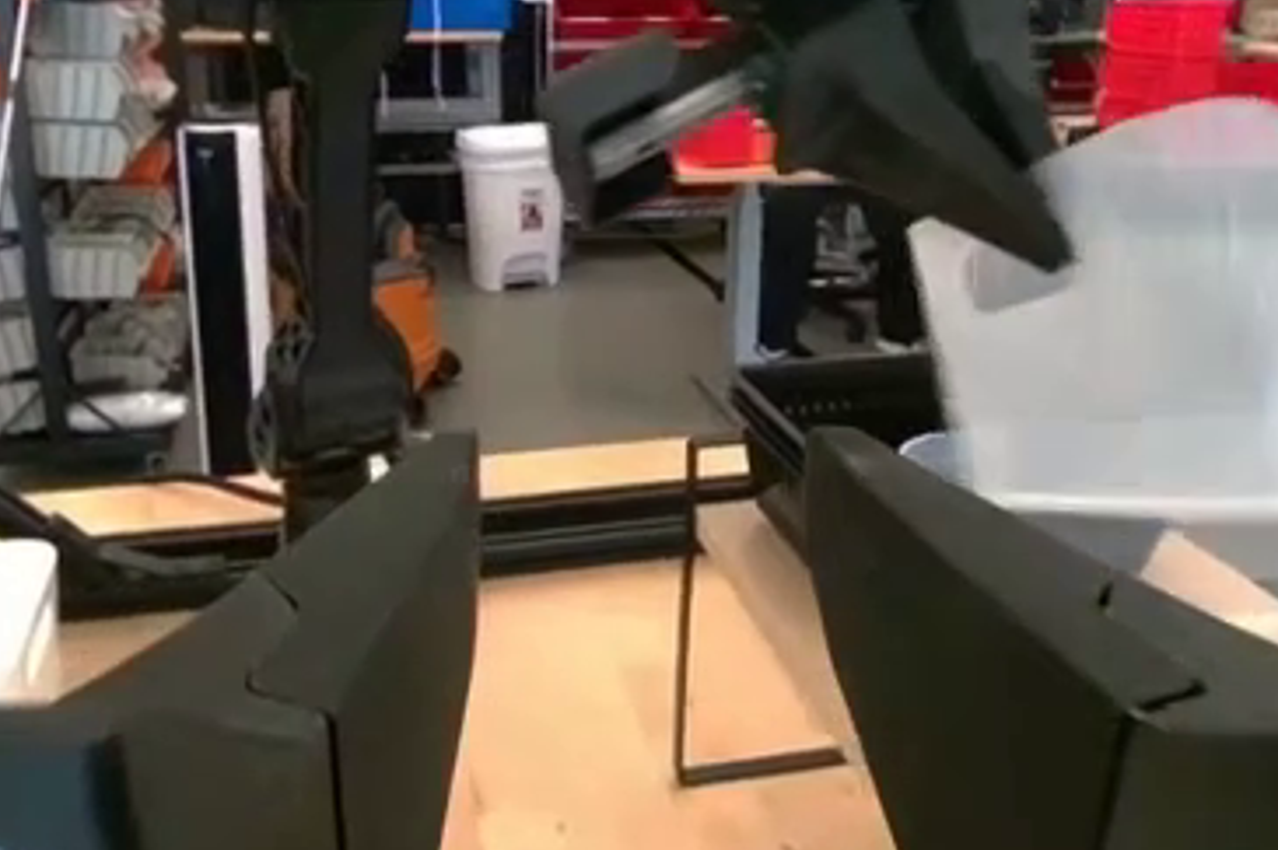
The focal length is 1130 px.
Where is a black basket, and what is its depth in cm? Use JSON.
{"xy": [870, 393], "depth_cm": 50.1}
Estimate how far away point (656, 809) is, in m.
0.522
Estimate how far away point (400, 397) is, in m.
0.689
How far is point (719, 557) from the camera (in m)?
0.473
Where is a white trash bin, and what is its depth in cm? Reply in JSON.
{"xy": [512, 201], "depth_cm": 391.6}
